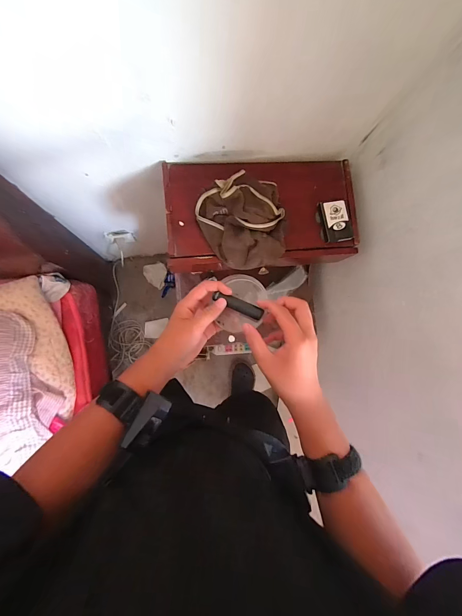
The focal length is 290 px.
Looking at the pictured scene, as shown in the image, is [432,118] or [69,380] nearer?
[432,118]

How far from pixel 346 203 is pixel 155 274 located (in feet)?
2.791

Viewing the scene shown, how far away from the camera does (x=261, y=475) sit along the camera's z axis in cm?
38.4

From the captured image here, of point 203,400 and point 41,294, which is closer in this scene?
point 41,294

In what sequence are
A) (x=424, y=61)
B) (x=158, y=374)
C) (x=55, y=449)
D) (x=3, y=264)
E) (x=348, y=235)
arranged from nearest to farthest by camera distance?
1. (x=55, y=449)
2. (x=158, y=374)
3. (x=424, y=61)
4. (x=348, y=235)
5. (x=3, y=264)

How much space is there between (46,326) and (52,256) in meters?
0.197

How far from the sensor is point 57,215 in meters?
0.783

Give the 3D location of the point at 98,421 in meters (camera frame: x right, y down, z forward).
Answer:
(-0.156, 0.133, 0.348)

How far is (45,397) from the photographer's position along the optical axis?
0.788m

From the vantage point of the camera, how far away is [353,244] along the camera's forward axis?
65.3 cm

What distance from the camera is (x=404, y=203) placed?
1.846 ft

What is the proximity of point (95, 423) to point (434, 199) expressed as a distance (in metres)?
0.618

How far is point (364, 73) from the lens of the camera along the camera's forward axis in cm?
49.2

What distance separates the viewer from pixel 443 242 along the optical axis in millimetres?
497

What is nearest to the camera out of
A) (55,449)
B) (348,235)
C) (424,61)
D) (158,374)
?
(55,449)

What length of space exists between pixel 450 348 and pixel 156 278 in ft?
3.449

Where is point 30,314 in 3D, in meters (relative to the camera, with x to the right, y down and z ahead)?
(-0.537, 0.017, 0.788)

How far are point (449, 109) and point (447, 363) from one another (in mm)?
413

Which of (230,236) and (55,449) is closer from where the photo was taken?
(55,449)

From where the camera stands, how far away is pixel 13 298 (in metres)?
0.768

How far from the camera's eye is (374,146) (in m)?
0.618

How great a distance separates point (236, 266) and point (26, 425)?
2.230ft

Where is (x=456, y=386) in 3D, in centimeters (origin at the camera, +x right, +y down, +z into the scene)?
(39.3, 13.6, 51.2)
